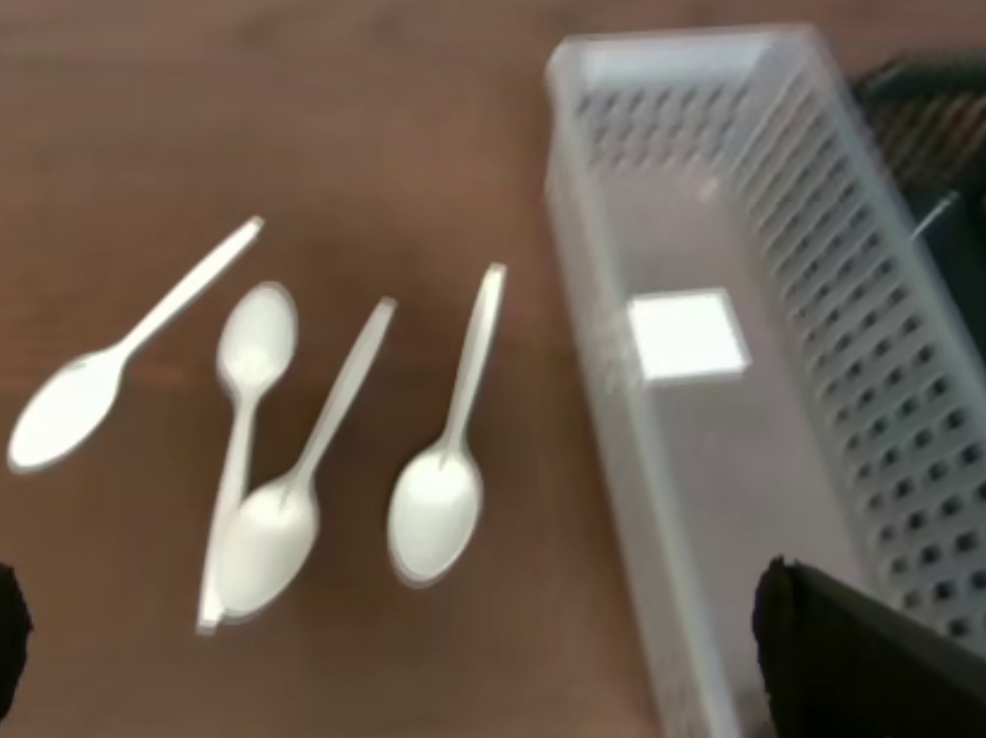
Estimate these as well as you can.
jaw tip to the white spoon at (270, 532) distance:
25.4 centimetres
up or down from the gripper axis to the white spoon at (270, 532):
down
